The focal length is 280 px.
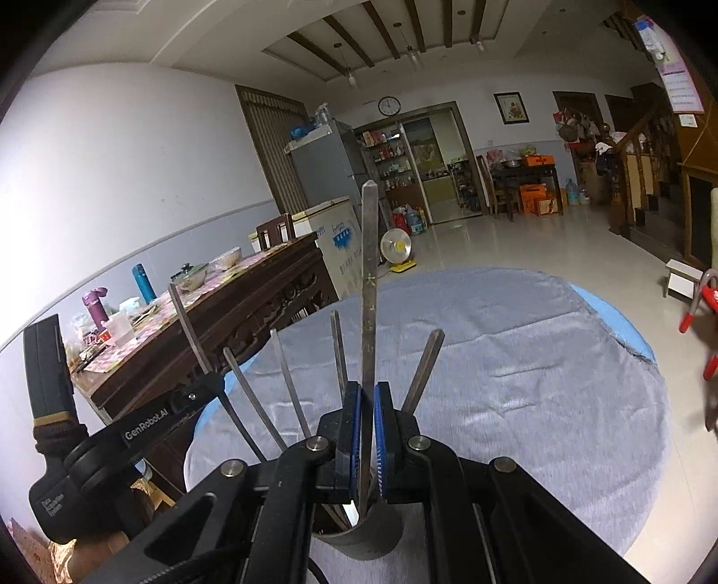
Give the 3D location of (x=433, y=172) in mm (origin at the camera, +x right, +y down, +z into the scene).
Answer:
(1237, -2534, 4277)

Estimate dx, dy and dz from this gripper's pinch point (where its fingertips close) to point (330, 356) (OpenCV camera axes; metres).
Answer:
(-0.070, 0.046, 0.444)

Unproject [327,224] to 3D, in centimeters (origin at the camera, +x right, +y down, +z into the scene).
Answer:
(-27.8, -71.2, 203.4)

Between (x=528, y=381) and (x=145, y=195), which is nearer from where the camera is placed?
(x=528, y=381)

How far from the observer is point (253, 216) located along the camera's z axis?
2141 millimetres

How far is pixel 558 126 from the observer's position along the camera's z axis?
2.804 metres

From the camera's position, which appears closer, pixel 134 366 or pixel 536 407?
pixel 536 407

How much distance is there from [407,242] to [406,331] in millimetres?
2307

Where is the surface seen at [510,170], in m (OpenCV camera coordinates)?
(2.033, -2.035, 3.041)

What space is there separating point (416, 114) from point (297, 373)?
4.592 m

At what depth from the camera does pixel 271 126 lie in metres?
2.442

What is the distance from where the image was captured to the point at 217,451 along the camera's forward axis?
39.6 cm

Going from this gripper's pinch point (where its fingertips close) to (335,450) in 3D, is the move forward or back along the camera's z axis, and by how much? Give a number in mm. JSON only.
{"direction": "back", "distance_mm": 48}

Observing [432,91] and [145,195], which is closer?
[145,195]

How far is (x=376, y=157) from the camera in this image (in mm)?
4093

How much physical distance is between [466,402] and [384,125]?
15.409 feet

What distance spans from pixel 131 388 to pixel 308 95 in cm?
435.4

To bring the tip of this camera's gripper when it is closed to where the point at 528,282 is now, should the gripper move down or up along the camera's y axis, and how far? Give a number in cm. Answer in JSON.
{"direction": "up", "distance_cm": 11.7}

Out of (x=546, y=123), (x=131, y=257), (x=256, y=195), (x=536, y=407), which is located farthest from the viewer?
(x=546, y=123)

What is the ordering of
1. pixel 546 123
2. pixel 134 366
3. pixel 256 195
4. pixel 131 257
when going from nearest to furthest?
pixel 134 366, pixel 131 257, pixel 256 195, pixel 546 123

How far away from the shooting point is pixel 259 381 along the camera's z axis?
56.2 centimetres

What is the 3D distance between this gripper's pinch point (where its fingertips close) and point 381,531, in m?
0.152

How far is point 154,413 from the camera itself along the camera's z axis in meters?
0.099

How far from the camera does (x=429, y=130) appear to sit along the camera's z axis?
3829mm

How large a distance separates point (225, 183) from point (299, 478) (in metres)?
2.374

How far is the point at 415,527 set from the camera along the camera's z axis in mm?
216

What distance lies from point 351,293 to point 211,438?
192.8 cm
